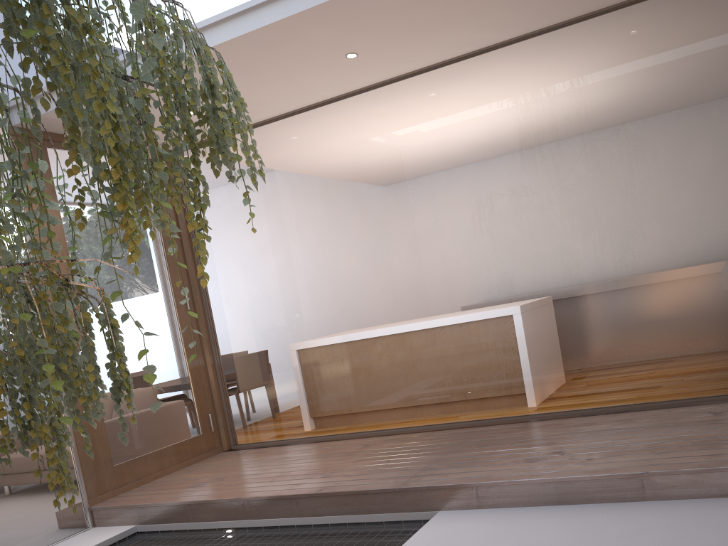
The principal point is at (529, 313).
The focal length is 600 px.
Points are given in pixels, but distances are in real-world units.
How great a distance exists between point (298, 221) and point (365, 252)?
0.61 m

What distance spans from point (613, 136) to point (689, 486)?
7.01 feet

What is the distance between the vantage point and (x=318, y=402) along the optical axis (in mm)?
4594

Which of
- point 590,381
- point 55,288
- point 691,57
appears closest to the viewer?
point 55,288

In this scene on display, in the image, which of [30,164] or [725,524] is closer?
[30,164]

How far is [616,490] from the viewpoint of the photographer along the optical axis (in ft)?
8.92

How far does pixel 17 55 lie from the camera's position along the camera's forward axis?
3819 mm

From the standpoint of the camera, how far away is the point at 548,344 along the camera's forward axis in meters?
3.95

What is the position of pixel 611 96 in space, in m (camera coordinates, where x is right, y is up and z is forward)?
(0.45, 1.32, 3.64)

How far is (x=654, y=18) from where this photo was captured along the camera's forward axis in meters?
3.52

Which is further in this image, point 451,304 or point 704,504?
point 451,304

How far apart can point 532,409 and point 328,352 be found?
1.65 m

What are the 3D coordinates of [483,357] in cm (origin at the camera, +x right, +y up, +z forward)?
(-33, -31, 411)

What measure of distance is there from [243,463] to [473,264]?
86.2 inches

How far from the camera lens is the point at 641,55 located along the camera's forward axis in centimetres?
356

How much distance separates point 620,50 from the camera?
3599 mm

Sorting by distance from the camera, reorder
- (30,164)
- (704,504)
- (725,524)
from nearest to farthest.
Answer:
1. (30,164)
2. (725,524)
3. (704,504)

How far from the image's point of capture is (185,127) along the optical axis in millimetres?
1501

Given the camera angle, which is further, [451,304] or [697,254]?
[451,304]

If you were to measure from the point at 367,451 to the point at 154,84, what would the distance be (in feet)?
9.63

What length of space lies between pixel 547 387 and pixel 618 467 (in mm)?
1258

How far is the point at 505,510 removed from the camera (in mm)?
2881

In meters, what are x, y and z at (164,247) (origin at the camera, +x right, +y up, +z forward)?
(-2.86, 0.51, 4.63)
